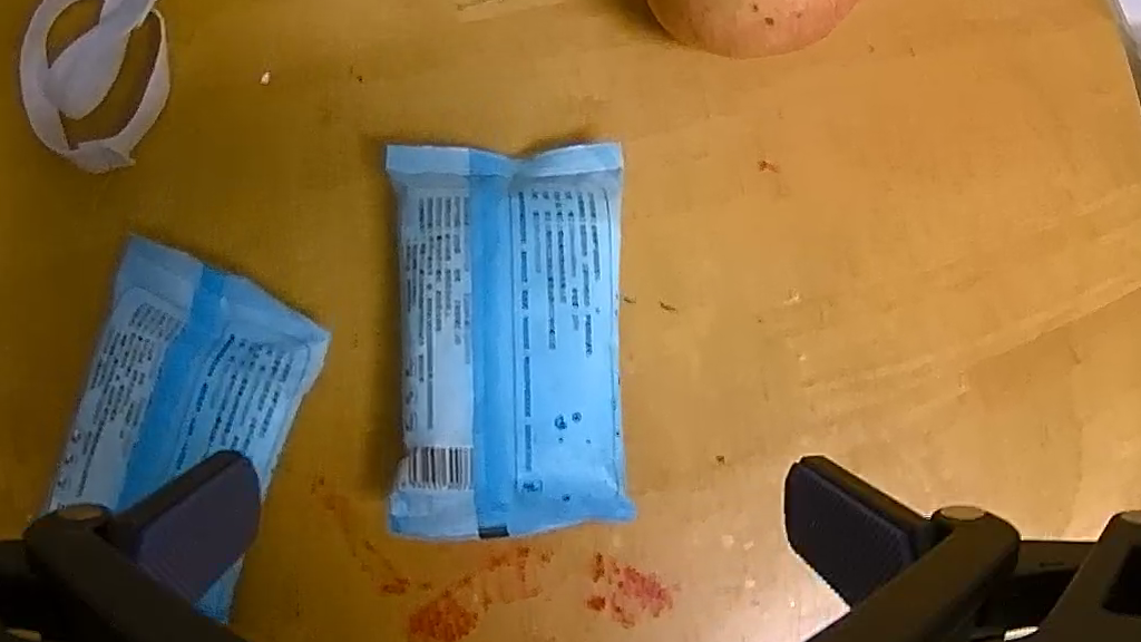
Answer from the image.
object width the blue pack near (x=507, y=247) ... 0.065 m
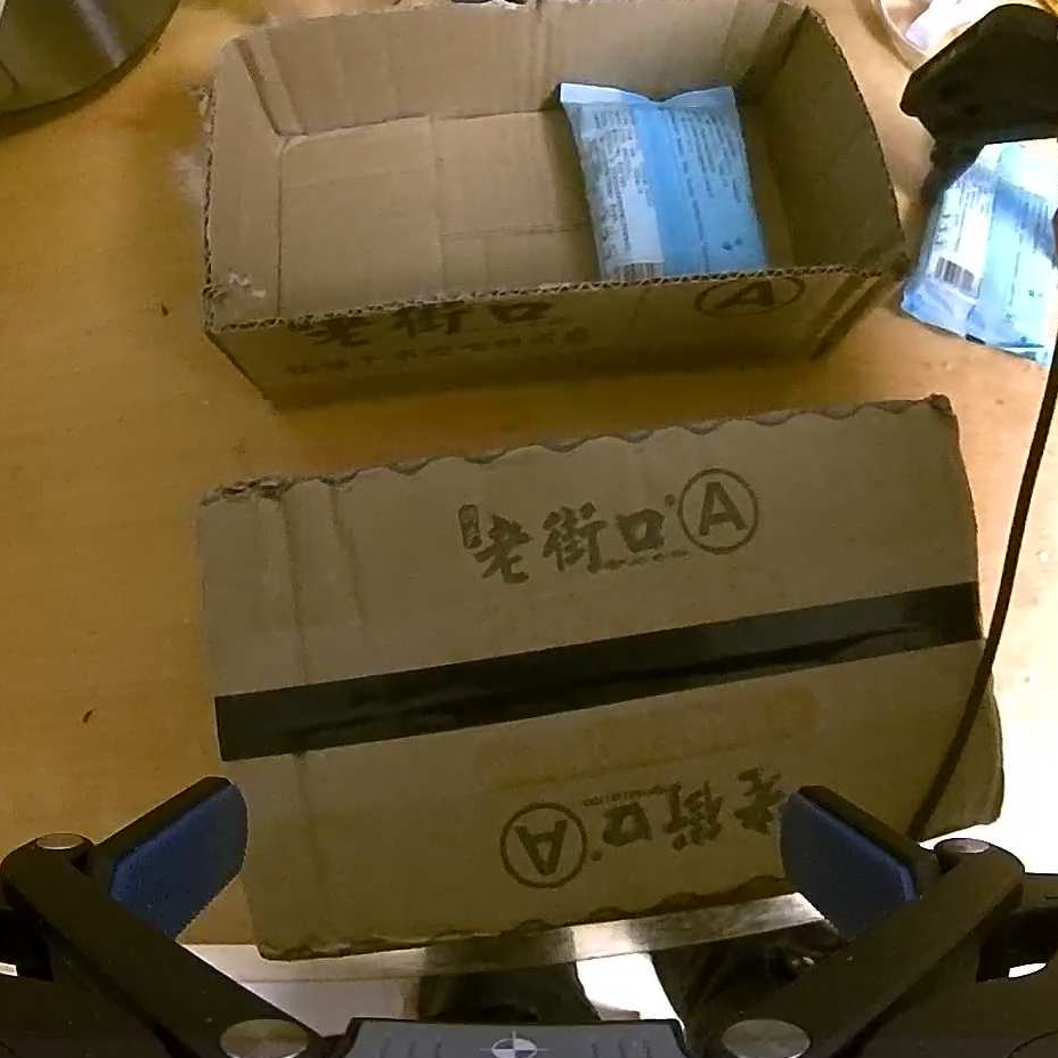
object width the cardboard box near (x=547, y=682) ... 0.128 m
